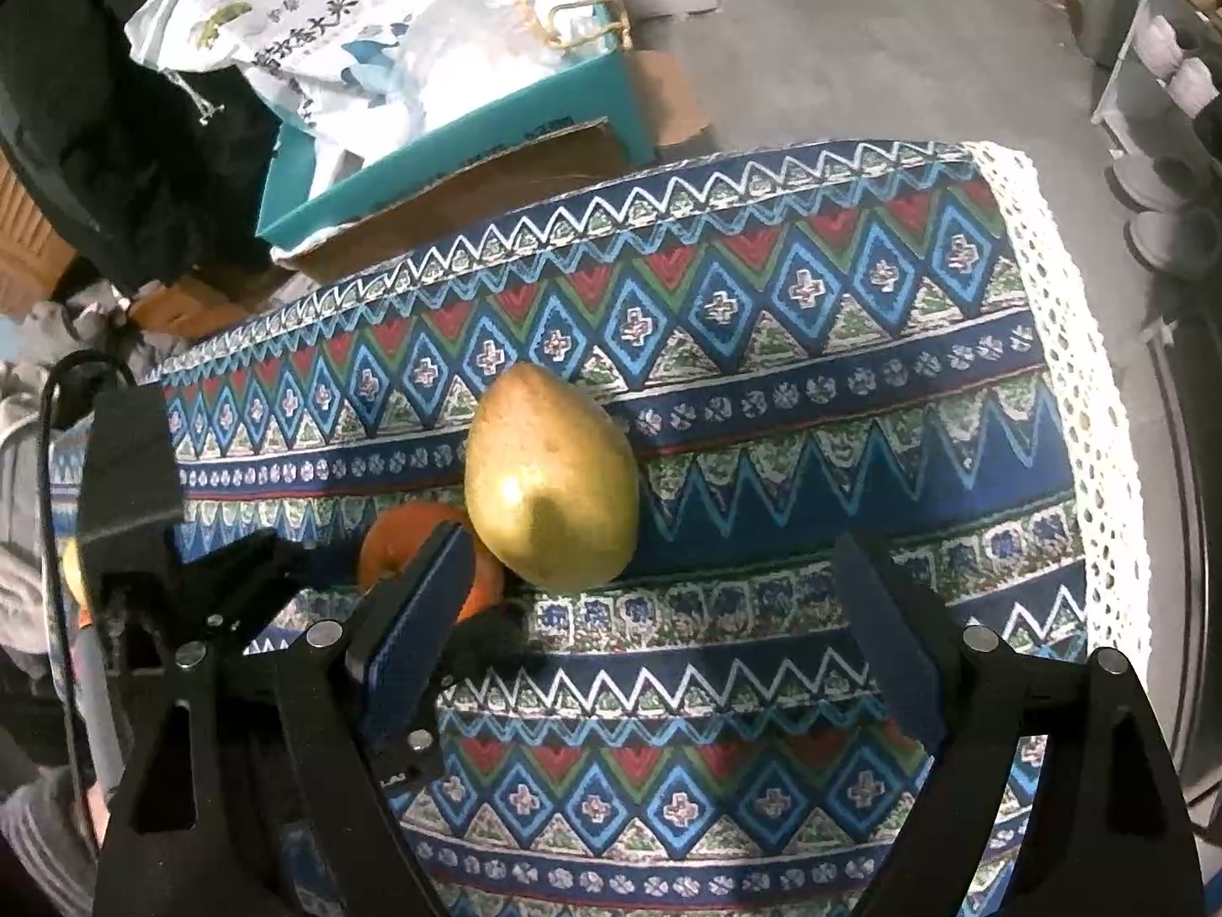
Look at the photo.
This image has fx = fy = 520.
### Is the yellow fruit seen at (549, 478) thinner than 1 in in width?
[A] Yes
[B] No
B

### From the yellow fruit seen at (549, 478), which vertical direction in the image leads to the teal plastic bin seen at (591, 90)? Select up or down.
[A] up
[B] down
A

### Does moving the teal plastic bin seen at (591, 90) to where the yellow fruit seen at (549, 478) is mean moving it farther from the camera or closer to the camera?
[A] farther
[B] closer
B

